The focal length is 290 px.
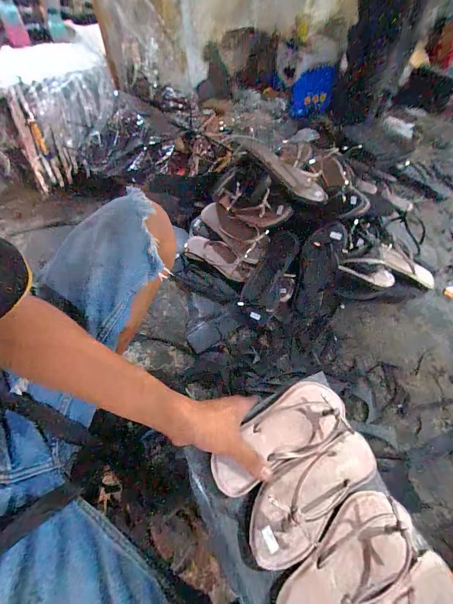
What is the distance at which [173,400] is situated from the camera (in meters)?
0.343

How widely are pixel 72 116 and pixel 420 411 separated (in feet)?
4.467

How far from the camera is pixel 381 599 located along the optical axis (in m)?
0.346

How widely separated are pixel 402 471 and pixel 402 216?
62.0cm

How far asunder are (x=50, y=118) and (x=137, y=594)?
1.184 meters

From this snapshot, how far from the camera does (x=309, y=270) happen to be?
2.391ft

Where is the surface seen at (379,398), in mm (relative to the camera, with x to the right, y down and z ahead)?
(337, 213, 644)

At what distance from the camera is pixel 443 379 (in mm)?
666

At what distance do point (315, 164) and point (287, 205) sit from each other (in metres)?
0.178

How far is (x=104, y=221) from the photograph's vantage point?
40.5 cm

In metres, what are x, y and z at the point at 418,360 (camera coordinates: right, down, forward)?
(0.450, 0.138, 0.688)

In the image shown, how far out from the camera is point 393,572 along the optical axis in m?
0.363

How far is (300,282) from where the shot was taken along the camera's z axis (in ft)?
2.428

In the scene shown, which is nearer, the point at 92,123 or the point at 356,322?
the point at 356,322

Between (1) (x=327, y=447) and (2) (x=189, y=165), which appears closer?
(1) (x=327, y=447)

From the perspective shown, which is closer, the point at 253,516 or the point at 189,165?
the point at 253,516

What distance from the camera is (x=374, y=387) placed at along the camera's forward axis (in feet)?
2.166

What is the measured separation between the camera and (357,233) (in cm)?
71.5

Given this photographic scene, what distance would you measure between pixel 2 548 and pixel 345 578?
38.7 cm

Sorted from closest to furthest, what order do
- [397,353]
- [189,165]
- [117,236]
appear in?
[117,236] < [397,353] < [189,165]

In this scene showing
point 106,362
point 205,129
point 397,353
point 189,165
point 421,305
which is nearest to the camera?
point 106,362

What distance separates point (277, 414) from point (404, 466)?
353mm

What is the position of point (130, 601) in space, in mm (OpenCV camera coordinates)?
(-105, 328, 321)
